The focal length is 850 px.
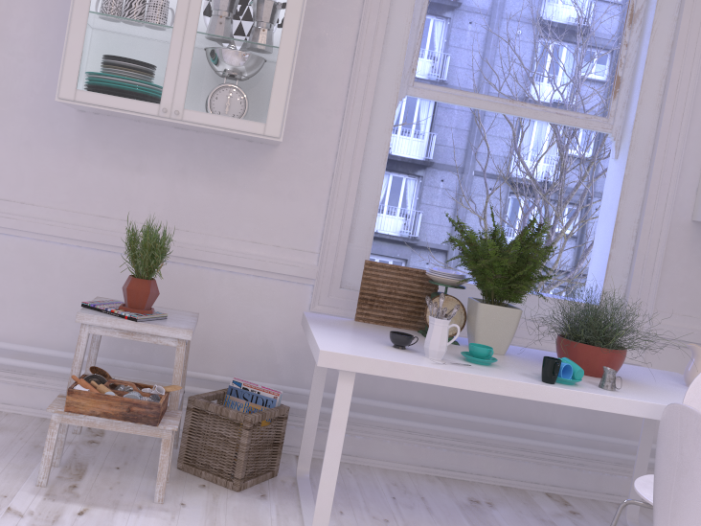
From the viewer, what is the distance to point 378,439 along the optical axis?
3.61 m

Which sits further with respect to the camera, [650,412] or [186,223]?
[186,223]

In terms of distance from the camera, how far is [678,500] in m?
1.39

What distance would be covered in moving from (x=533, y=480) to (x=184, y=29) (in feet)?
7.66

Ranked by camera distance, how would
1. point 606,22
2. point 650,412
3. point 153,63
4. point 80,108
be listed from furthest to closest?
point 606,22 > point 80,108 > point 153,63 > point 650,412

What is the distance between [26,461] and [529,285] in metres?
1.83

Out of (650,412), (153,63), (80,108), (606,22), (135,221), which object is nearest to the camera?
(650,412)

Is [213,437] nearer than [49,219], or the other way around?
[213,437]

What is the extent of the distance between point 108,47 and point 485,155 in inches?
176

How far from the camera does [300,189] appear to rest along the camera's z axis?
137 inches

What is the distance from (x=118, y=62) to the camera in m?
2.96

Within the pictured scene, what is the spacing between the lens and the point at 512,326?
120 inches

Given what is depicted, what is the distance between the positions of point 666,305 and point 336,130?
1602 millimetres

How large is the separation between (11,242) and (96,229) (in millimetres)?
347

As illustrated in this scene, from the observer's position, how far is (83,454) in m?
3.06

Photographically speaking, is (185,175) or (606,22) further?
(606,22)

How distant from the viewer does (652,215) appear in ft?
12.1

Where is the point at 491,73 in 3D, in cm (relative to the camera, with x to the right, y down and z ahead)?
(61, -82, 368)

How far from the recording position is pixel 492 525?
10.3 feet

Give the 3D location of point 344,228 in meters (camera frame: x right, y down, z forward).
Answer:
(-0.03, -0.14, 3.52)

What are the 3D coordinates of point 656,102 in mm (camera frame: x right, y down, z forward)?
(1307, -685, 3669)

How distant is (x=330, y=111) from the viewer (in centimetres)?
347

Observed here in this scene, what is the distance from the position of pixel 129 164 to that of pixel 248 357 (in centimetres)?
93
